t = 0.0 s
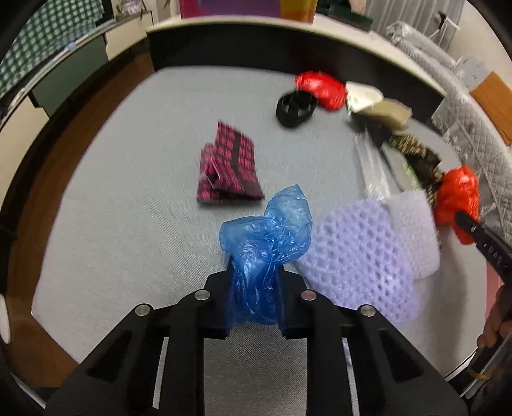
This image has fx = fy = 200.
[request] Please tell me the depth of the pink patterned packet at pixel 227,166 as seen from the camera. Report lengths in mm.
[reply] 158 millimeters.
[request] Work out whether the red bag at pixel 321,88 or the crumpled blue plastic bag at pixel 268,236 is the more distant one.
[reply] The red bag.
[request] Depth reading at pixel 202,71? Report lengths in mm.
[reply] 270 millimeters.
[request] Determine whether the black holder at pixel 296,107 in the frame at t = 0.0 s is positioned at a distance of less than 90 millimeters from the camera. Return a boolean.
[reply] False
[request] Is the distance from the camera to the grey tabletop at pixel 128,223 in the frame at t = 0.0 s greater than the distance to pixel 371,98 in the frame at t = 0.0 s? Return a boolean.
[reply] False
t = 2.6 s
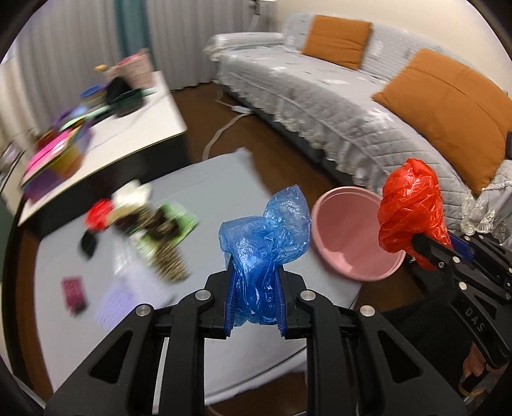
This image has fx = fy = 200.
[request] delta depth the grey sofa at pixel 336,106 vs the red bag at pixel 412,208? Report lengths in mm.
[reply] 470 millimeters.
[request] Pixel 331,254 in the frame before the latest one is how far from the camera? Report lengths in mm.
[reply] 140 millimeters.
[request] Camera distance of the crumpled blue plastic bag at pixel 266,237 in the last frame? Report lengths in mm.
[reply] 105 millimeters.
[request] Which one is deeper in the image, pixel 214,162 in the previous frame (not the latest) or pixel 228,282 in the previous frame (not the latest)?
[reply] Pixel 214,162 in the previous frame (not the latest).
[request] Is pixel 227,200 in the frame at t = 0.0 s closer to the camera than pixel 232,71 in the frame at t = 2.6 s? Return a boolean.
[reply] True
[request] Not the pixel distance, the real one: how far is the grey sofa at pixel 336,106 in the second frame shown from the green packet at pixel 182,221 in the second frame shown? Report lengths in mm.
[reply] 616 millimeters.
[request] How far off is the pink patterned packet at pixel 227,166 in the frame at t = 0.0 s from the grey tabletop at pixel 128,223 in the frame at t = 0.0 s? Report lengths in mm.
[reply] 107 millimeters.
